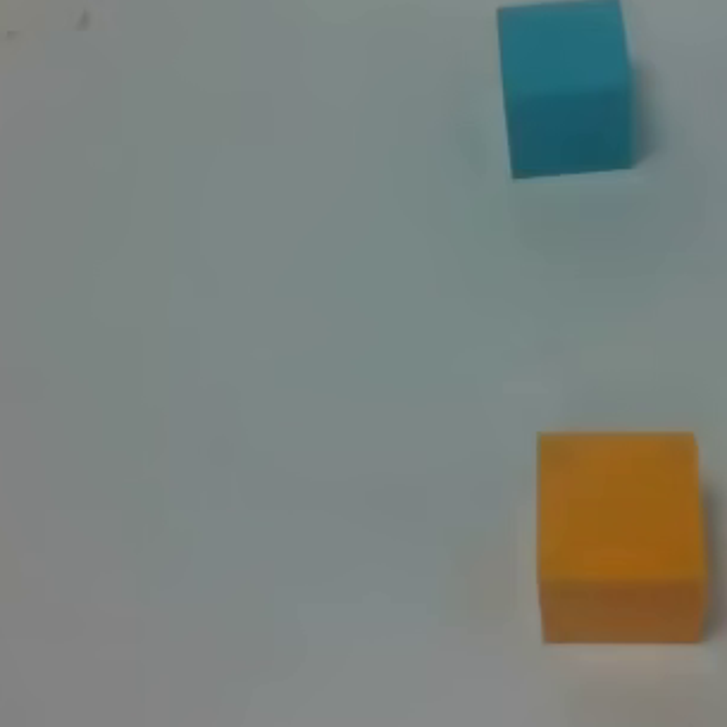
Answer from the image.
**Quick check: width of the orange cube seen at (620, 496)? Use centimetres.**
Close to 3.9 centimetres.

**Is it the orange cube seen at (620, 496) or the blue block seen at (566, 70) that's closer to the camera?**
I'd say the orange cube.

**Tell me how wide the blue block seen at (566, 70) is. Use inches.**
Looks like 1.6 inches.

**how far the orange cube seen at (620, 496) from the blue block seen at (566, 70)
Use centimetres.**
Roughly 15.0 centimetres in a straight line.

